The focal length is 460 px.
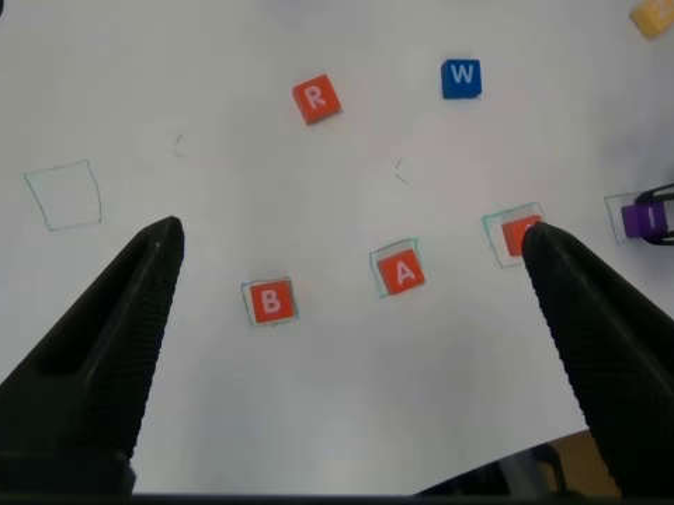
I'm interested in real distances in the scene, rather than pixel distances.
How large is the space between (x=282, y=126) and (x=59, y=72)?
0.182m

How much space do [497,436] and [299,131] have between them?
1.029ft

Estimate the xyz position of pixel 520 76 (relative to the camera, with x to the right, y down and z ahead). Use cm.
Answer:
(16.6, -16.0, 41.7)

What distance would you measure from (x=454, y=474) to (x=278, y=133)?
32.5 centimetres

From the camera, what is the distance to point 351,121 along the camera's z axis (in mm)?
388

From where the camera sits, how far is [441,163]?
1.314 ft

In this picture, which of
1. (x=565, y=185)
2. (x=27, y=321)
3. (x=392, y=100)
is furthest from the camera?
(x=565, y=185)

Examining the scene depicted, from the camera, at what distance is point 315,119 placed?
1.232 ft

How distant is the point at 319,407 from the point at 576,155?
1.060 ft

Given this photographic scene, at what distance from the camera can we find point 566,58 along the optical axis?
426mm

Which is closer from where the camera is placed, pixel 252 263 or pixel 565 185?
pixel 252 263

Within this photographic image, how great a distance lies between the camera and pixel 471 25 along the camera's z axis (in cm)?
41.0

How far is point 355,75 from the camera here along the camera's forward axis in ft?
1.279

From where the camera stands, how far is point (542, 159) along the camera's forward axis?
16.45 inches

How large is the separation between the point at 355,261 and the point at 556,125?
0.225 m

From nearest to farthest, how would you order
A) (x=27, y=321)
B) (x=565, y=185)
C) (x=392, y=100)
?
(x=27, y=321) < (x=392, y=100) < (x=565, y=185)

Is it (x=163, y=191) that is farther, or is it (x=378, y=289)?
(x=378, y=289)

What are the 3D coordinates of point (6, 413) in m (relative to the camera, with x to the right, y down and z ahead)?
(-0.050, 0.024, 0.066)

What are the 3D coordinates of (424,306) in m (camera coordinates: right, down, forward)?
(0.074, 0.046, 0.393)

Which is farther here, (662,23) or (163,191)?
(662,23)

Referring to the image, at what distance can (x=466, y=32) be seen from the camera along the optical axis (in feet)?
1.342

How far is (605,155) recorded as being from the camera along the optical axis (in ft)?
1.409

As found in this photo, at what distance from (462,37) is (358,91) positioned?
110 mm
